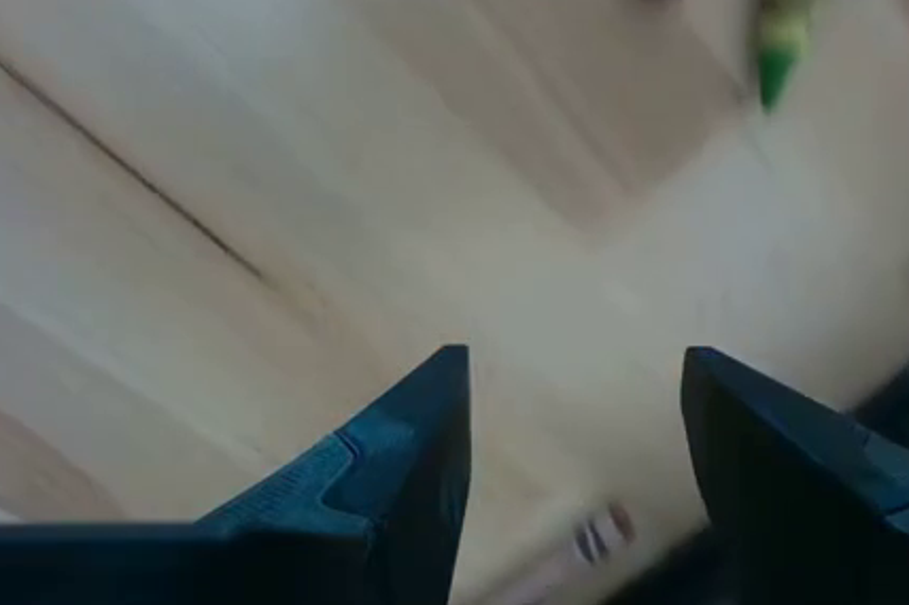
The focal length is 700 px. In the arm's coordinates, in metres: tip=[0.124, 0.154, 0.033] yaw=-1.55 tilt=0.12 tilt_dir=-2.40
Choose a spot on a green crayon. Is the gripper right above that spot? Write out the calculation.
Green crayon: pixel (784, 5)
Going straight down, the gripper lands at: (554, 247)
Offset right in the picture ≈ 0.046 m
Offset up in the picture ≈ 0.051 m
Picture right, in the arm's axes = (cos(yaw), sin(yaw)) = (cos(-1.55), sin(-1.55)) = (0.021, -1.000)
Picture up, in the arm's axes = (-sin(yaw), cos(yaw)) = (1.000, 0.021)
Move = offset right × picture right + offset up × picture up = 0.046 × (0.021, -1.000) + 0.051 × (1.000, 0.021) = (0.052, -0.045) m
Target = tip + move = (0.124, 0.154) + (0.052, -0.045) = (0.176, 0.109) m
Distance to move = √(0.052² + (-0.045)²) = 0.069 m
Lined up (within 0.02 m)? 0.069 ≥ 0.02, so no
